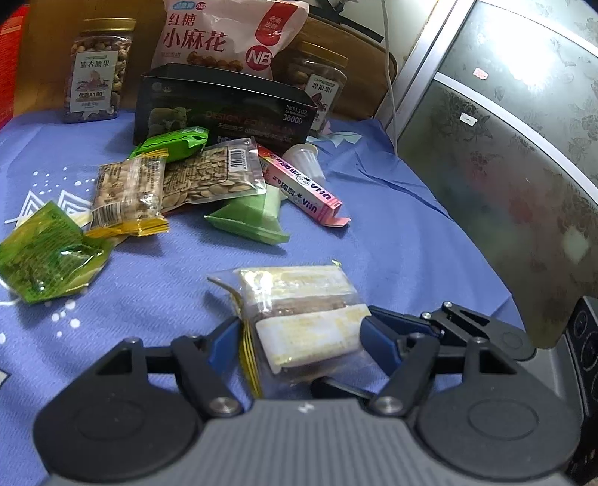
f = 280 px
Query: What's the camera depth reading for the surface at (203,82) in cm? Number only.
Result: 23.6
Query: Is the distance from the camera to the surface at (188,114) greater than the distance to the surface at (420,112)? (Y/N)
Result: N
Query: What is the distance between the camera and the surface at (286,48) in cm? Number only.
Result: 38.5
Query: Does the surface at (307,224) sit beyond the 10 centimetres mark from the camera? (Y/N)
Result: Y
